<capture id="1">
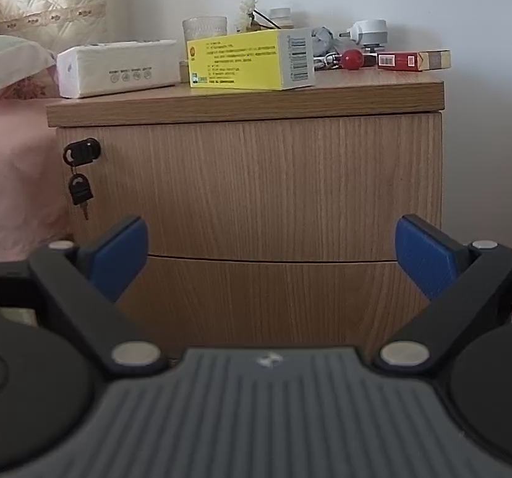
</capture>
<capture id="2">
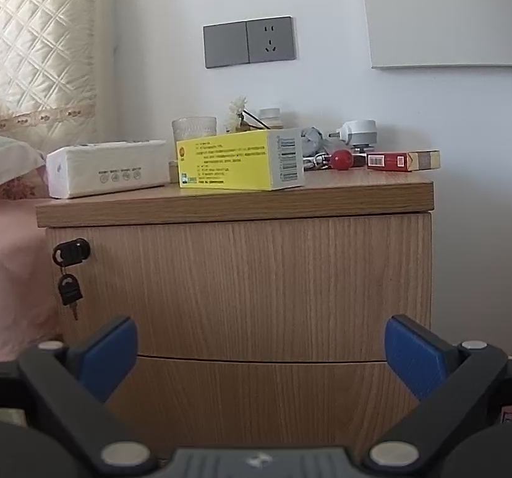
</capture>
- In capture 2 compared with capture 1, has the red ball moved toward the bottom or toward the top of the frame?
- toward the bottom
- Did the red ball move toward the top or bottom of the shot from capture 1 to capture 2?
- bottom
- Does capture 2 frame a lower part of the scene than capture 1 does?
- no
